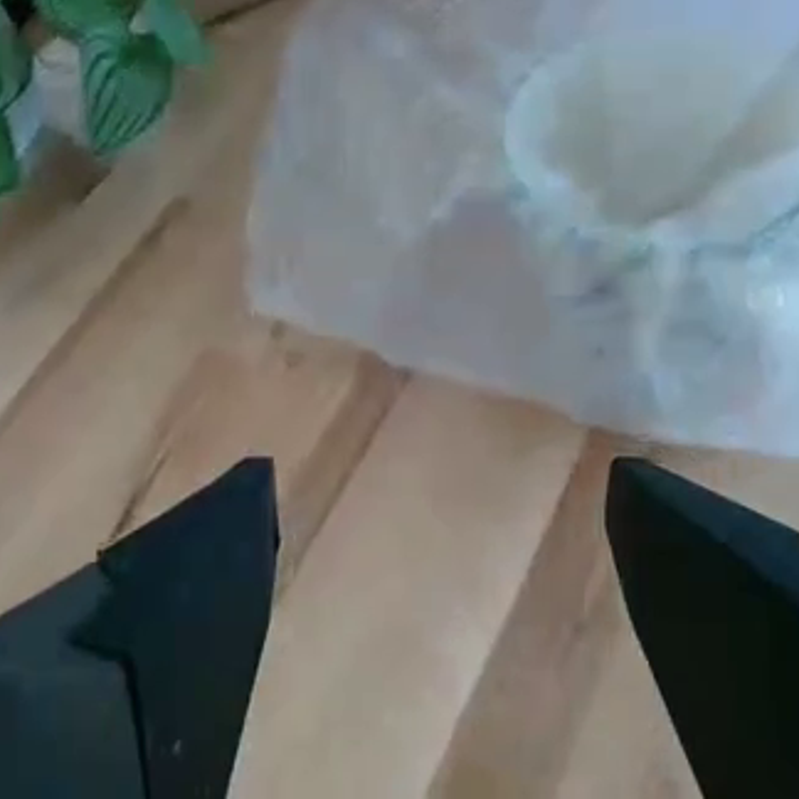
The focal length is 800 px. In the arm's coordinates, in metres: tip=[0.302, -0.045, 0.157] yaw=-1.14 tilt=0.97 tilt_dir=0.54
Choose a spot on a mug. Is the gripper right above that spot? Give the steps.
Mug: at (667, 146)
Where the gripper would land: (496, 728)
Gap right in the picture ≈ 0.061 m
Gap up in the picture ≈ 0.125 m
Picture right, in the arm's axes = (cos(yaw), sin(yaw)) = (cos(-1.14), sin(-1.14)) = (0.418, -0.909)
Picture up, in the arm's axes = (-sin(yaw), cos(yaw)) = (0.909, 0.418)
Move = gap right × picture right + gap up × picture up = 0.061 × (0.418, -0.909) + 0.125 × (0.909, 0.418) = (0.139, -0.003) m
New position = tip + move = (0.302, -0.045) + (0.139, -0.003) = (0.441, -0.048) m
Length of the move = √(0.139² + (-0.003)²) = 0.139 m
Lined up (within 0.02 m)? 0.139 ≥ 0.02, so no
